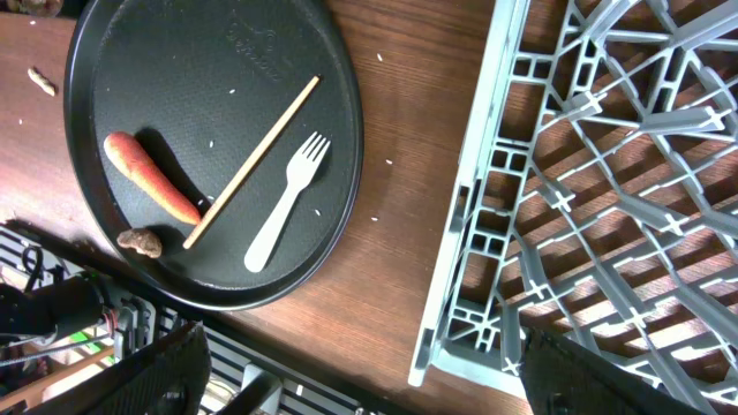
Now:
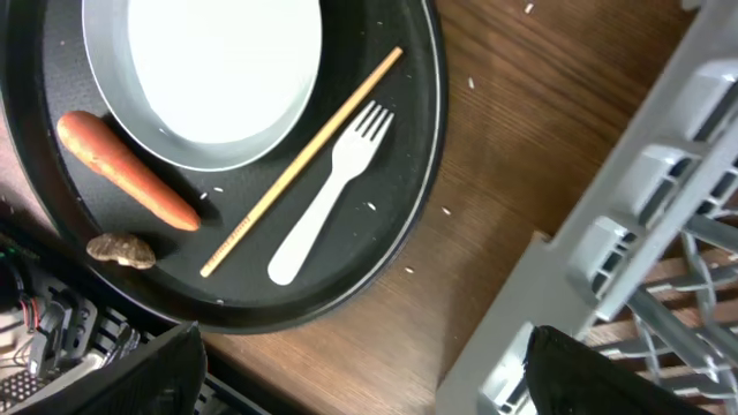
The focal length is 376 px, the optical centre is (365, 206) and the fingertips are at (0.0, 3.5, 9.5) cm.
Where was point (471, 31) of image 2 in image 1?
[369, 20]
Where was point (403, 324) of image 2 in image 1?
[381, 267]
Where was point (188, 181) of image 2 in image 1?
[190, 185]
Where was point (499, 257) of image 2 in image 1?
[440, 188]
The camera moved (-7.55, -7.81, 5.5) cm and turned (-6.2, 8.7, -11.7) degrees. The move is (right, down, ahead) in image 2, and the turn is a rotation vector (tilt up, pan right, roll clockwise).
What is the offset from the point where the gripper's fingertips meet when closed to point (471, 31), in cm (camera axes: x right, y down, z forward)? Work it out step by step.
In image 1: (369, 20)
Lens distortion: small
Without the rotation = (369, 20) rotated by (6.2, -8.7, 11.7) degrees = (355, -35)
Parallax in x = 355 − 471 = -116 px
Pixels from centre = 355 − 365 = -10 px
Depth = (focal length × move right − pixels from centre × move ahead) / parallax = (376 × (-7.55) − (-10) × 5.5) / (-116) = (-2838.8 − (-55)) / (-116) = -2783.8 / (-116) = 24.0 cm
Right of the camera = (x − centre x) × depth / focal length = (471 − 365) × 24.0 / 376 = 6.8 cm
Down from the camera = (y − centre y) × depth / focal length = (31 − 206) × 24.0 / 376 = -11.2 cm
Offset = (right, down, depth) − fingertips = (6.8, -11.2, 24.0) − (0.0, 3.5, 9.5) = (6.8, -14.7, 14.5) cm
Between the fingers? no
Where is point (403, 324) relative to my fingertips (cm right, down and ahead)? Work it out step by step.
In image 1: (381, 267)
Lens distortion: small
Without the rotation = (381, 267) rotated by (6.2, -8.7, 11.7) degrees = (316, 222)
Parallax in y = 222 − 324 = -102 px
Pixels from centre = 222 − 206 = 16 px
Depth = (focal length × move down − pixels from centre × move ahead) / parallax = (376 × (-7.81) − 16 × 5.5) / (-102) = (-2936.56 − 88) / (-102) = -3024.56 / (-102) = 29.7 cm
Right of the camera = (x − centre x) × depth / focal length = (403 − 365) × 29.7 / 376 = 3.0 cm
Down from the camera = (y − centre y) × depth / focal length = (324 − 206) × 29.7 / 376 = 9.3 cm
Offset = (right, down, depth) − fingertips = (3.0, 9.3, 29.7) − (0.0, 3.5, 9.5) = (3.0, 5.8, 20.2) cm
Between the fingers? no
